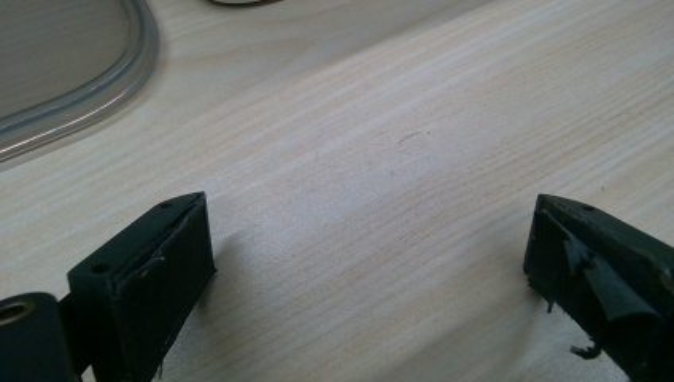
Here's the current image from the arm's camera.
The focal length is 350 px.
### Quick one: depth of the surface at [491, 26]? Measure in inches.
About 5.6 in.

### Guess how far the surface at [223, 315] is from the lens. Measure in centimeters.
About 9.2 cm.

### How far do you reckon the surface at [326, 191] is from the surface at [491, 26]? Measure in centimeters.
About 10.2 cm.

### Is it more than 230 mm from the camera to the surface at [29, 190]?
No.

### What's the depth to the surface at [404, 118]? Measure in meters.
About 0.121 m.

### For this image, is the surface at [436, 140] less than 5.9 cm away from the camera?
No.

